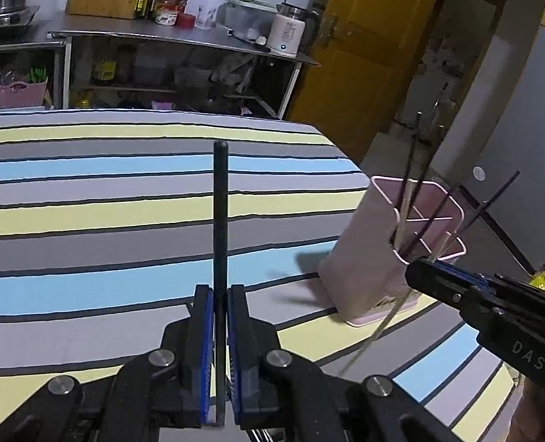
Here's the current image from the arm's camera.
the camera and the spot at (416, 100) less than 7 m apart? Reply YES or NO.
YES
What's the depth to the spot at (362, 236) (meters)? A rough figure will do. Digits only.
0.3
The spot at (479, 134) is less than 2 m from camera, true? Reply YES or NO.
NO
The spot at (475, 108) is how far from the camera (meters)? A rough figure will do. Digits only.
2.5
